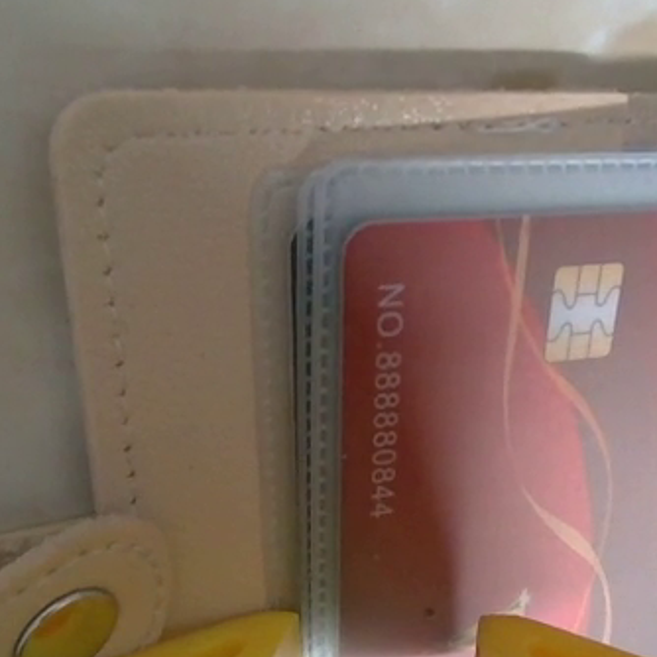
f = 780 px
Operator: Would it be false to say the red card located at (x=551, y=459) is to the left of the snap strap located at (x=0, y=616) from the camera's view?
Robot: Yes.
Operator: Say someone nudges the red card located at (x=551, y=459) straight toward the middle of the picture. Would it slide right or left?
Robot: Left.
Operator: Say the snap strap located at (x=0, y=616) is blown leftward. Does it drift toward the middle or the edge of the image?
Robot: The edge.
